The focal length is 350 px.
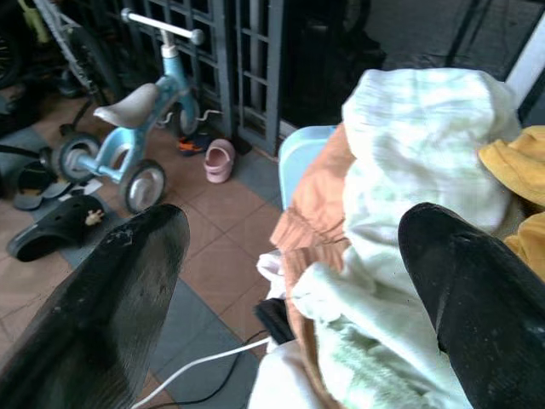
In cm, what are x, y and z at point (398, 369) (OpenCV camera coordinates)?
(5.0, 6.8, 14.2)

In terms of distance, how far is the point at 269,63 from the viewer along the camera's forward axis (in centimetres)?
102.1

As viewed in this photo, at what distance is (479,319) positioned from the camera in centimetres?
6.8

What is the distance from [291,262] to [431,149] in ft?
0.409

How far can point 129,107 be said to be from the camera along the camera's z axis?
3.304 ft

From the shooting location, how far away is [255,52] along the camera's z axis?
1.051 m

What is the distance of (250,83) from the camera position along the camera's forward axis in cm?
112.8

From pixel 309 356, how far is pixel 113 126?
132.3 centimetres

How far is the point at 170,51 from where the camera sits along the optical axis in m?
1.074

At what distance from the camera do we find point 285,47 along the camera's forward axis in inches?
38.67

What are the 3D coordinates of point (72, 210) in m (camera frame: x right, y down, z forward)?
(-0.579, 0.021, 0.970)

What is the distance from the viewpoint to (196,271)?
94.9 centimetres

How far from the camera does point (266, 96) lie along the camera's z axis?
1.100 m

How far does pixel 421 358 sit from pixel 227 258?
2.823 feet

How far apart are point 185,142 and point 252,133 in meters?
0.240

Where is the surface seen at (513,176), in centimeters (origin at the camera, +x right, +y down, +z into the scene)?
(14.2, -1.6, 20.9)

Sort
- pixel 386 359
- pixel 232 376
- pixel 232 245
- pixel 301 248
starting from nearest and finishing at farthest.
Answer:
pixel 386 359 → pixel 301 248 → pixel 232 376 → pixel 232 245

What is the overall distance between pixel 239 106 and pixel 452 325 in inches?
46.40

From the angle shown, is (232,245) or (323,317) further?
(232,245)

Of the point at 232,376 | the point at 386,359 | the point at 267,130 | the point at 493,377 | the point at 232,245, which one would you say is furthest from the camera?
the point at 267,130

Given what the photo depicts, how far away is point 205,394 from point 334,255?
72.3 centimetres

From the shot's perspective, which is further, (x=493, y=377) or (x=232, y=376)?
(x=232, y=376)

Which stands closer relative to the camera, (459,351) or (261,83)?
(459,351)
